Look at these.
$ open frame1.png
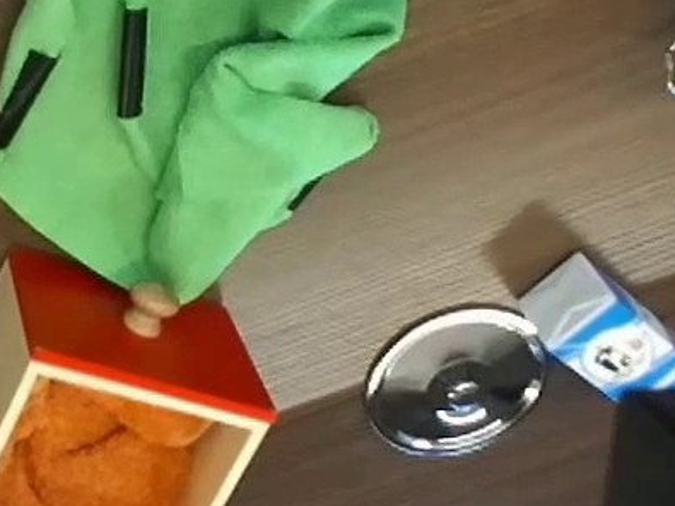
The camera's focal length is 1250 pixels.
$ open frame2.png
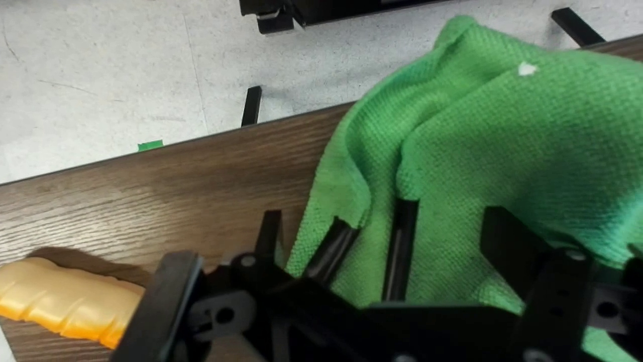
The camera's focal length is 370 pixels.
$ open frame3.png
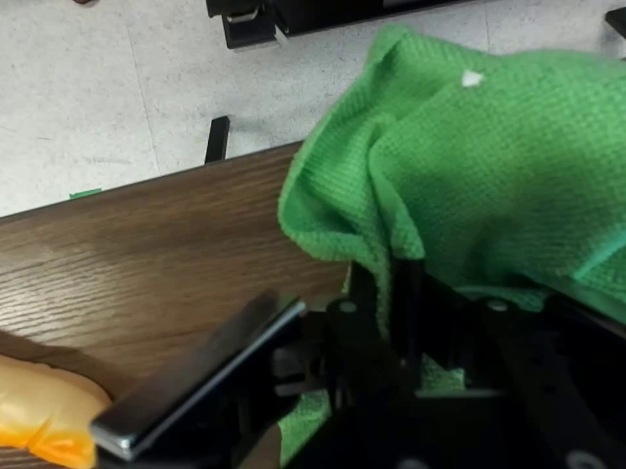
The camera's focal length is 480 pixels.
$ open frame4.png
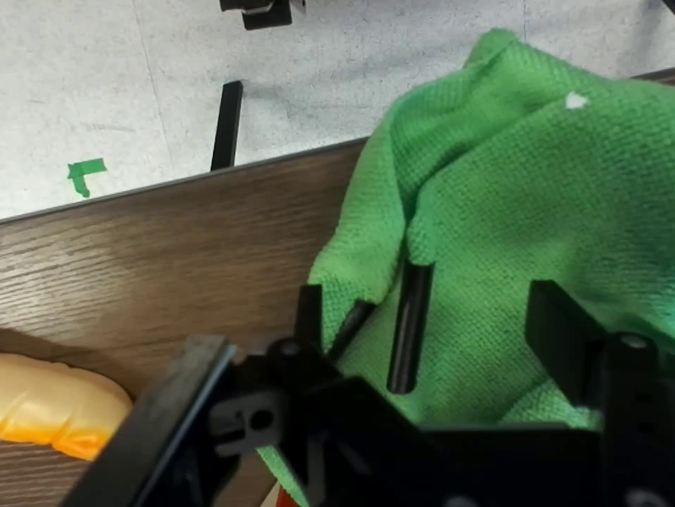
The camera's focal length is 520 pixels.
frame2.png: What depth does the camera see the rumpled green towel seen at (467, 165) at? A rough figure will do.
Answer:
155 mm
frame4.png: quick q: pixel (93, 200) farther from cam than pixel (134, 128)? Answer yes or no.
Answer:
no
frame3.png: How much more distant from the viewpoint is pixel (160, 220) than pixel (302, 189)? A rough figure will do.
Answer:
25 mm
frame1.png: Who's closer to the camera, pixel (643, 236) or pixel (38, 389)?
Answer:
pixel (38, 389)
